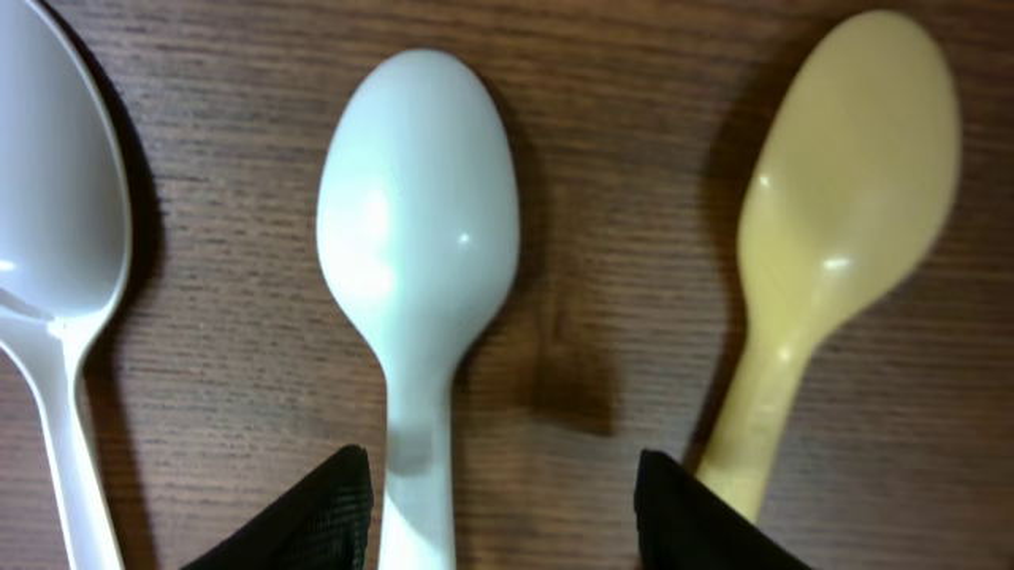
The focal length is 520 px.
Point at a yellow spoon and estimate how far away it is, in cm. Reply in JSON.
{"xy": [850, 197], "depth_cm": 8.1}
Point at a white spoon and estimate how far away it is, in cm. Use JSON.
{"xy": [417, 211], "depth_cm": 8.0}
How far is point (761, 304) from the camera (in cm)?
9.2
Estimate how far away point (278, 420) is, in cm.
10.4
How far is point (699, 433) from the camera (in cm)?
10.6
